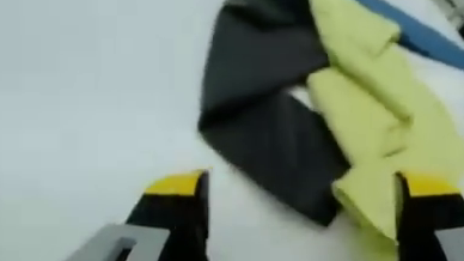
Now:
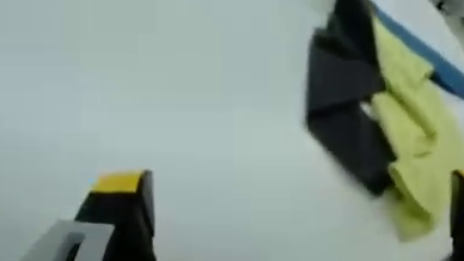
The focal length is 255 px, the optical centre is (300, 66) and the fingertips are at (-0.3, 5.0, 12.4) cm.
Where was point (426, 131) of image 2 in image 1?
[397, 115]
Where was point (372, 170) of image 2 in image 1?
[314, 191]
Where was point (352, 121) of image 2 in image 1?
[273, 120]
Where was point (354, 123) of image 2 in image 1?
[276, 123]
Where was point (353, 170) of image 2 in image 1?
[281, 196]
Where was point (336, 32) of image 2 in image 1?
out of view
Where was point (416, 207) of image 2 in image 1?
[380, 236]
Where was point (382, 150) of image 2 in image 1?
[326, 157]
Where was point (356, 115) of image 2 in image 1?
[280, 110]
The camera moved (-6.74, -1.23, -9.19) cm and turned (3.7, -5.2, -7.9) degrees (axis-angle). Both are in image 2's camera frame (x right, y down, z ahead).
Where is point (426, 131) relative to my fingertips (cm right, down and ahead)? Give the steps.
Same point in image 1: (397, 115)
Lens distortion: too large to triangulate
Estimated depth: about 32.0 cm
Right of the camera: about 17.8 cm
Down from the camera: about 9.1 cm
Offset = (right, down, depth) - fingertips = (17.8, 9.1, 32.0) - (-0.3, 5.0, 12.4) = (18.1, 4.1, 19.6) cm
Between the fingers? no
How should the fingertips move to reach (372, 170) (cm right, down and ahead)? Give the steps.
Same point in image 1: (314, 191)
Lens distortion: too large to triangulate
Estimated depth: about 24.6 cm
Right of the camera: about 7.7 cm
Down from the camera: about 11.0 cm
Offset = (right, down, depth) - fingertips = (7.7, 11.0, 24.6) - (-0.3, 5.0, 12.4) = (8.0, 6.0, 12.2) cm
Between the fingers? no
